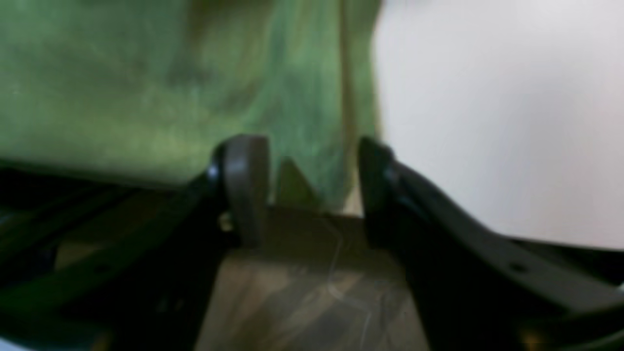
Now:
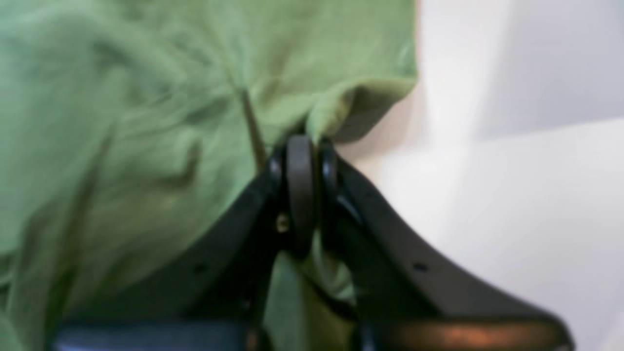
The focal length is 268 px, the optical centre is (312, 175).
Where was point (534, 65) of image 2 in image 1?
out of view
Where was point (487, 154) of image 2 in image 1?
out of view
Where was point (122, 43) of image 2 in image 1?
out of view
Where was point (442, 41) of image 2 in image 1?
out of view
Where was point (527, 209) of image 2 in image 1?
out of view
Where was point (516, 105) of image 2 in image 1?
out of view
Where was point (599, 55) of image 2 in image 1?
out of view
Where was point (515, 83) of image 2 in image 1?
out of view
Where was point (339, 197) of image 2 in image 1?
on the gripper
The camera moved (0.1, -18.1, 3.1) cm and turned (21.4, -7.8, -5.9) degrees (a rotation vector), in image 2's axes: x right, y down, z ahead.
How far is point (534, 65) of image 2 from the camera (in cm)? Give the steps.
In image 1: out of view, so can't triangulate
Depth by eye ≈ 13.8 cm
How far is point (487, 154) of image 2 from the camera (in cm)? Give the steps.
In image 1: out of view, so can't triangulate
Depth by eye ≈ 13.4 cm
